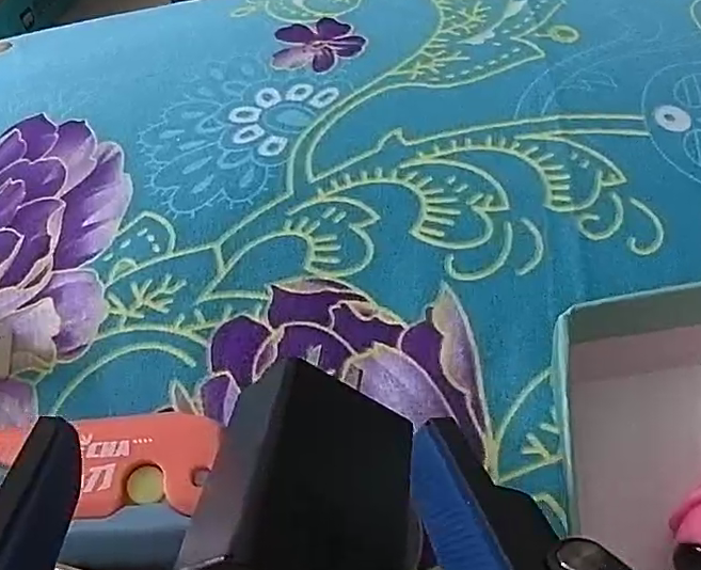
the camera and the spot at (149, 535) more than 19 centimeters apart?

No

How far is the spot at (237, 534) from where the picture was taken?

About 11.2 centimeters

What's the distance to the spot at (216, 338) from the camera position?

About 19.4 centimeters

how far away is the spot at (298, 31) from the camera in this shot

About 29.4 centimeters

